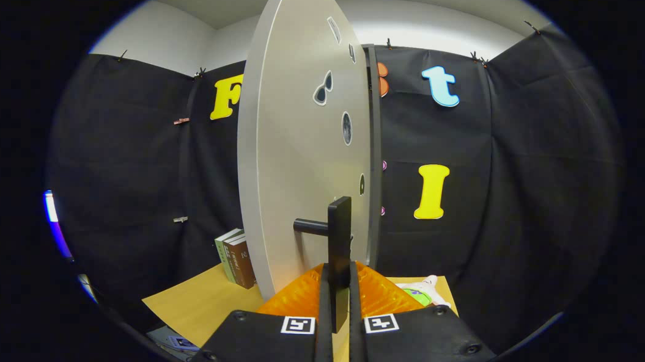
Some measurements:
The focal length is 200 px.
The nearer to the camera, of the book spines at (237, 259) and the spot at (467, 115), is the book spines at (237, 259).
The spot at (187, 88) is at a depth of 92 cm.
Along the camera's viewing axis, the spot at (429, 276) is 59 cm out.
